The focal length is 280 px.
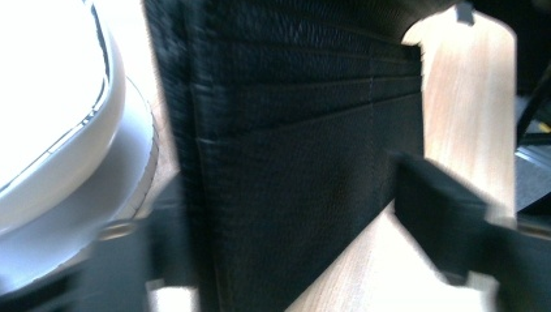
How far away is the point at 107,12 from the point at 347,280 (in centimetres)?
28.1

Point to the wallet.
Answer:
[292,161]

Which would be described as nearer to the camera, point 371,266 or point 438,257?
point 438,257

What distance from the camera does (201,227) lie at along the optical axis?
70 millimetres

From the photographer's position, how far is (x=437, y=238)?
70mm

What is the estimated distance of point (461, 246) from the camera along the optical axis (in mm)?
63

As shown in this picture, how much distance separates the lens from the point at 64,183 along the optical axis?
0.11 meters

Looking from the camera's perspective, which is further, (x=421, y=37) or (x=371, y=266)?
(x=421, y=37)

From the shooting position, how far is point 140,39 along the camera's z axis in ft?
0.76

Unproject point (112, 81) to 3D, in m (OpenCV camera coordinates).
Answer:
(-0.069, -0.032, 0.120)

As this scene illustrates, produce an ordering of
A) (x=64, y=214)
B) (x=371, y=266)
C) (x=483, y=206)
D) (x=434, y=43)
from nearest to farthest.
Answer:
(x=483, y=206)
(x=64, y=214)
(x=371, y=266)
(x=434, y=43)

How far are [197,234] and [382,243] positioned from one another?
142mm

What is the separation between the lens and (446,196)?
0.07 metres

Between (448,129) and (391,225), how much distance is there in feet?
0.37

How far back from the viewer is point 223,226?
71 millimetres

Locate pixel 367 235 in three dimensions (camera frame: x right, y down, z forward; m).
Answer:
(0.058, 0.050, 0.178)

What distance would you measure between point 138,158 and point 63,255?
59 millimetres

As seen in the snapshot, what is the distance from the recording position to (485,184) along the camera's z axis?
0.702 feet
